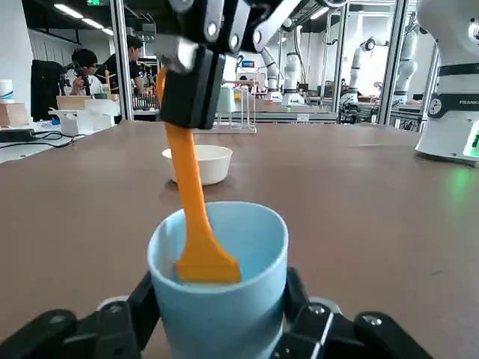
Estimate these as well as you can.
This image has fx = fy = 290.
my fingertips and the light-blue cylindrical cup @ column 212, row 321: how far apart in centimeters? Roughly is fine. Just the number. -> 5
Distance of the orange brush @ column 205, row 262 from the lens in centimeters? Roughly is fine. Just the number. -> 14
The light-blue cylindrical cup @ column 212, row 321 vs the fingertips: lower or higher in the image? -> lower
